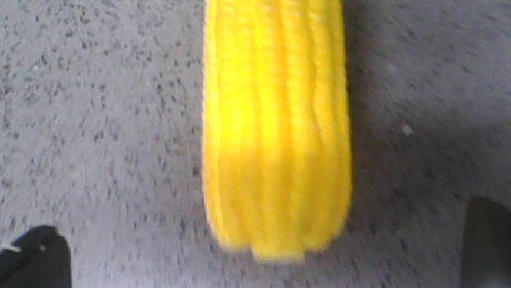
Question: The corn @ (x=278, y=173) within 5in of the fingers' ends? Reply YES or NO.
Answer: YES.

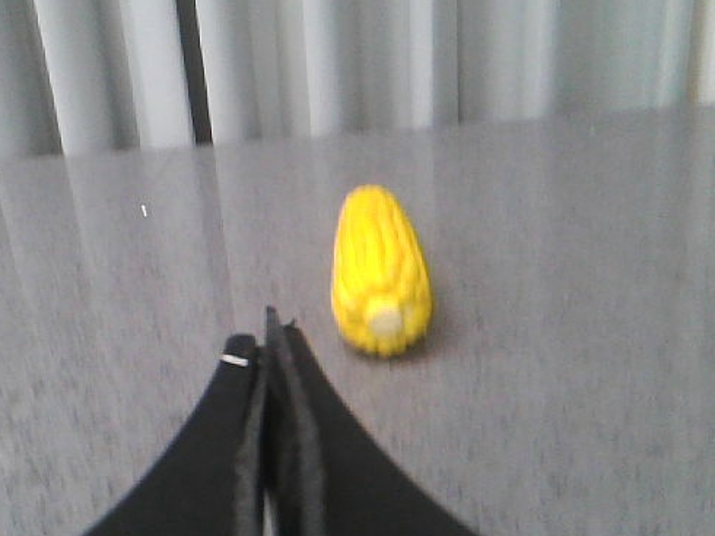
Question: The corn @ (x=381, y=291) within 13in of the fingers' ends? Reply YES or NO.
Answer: YES.

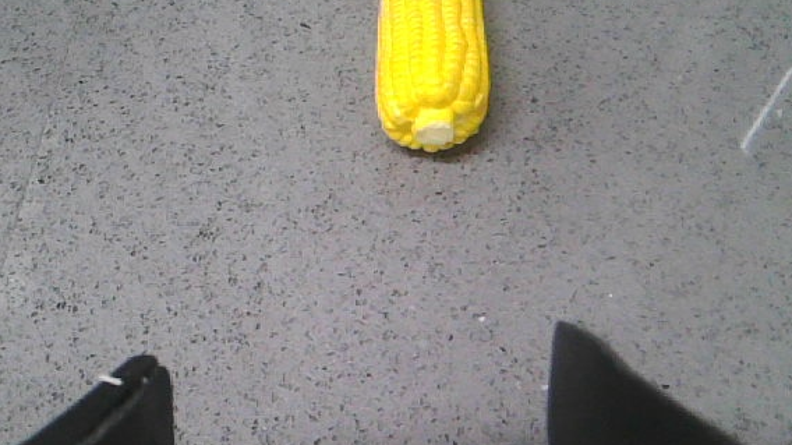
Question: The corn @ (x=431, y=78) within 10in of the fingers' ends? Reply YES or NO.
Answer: YES.

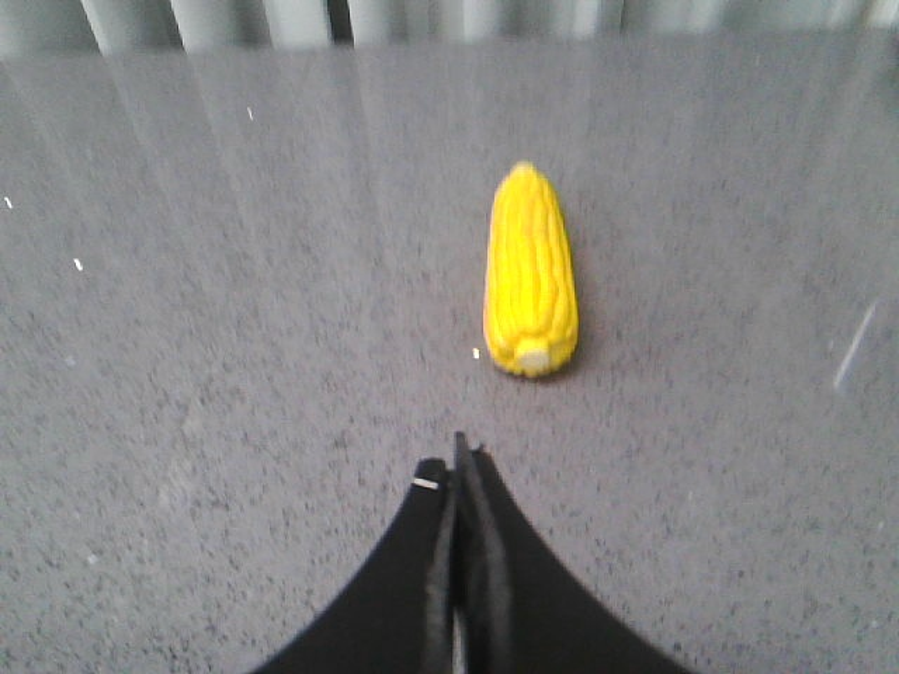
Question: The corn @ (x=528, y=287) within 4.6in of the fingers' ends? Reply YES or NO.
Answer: NO.

